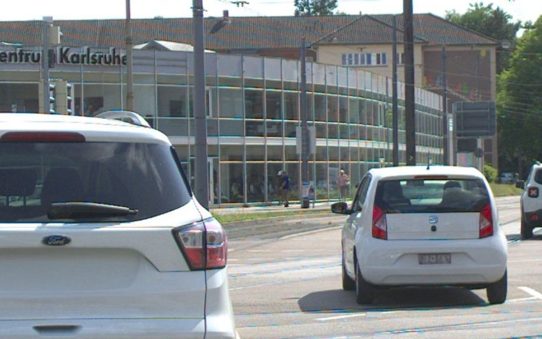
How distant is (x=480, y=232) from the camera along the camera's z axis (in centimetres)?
2283

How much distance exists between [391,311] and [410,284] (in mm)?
387

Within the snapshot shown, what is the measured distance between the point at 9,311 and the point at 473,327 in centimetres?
1188

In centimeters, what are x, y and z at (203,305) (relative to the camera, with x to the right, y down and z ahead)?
(-27, 55, 890)

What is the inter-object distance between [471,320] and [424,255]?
1.96 m

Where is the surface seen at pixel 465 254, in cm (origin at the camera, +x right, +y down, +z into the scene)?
(200, 87, 2278)

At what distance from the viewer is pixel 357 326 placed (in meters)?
20.1

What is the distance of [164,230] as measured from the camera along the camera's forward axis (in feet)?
29.0

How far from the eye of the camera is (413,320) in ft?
69.1

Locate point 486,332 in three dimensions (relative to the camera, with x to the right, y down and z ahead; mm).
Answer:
(1866, 1405, 19100)

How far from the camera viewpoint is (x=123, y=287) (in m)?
8.89

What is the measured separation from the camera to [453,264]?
2280 centimetres

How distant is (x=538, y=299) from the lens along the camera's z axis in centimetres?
2430

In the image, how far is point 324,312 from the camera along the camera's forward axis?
22.5 metres

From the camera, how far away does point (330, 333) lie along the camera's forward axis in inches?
764

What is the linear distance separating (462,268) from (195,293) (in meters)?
14.0
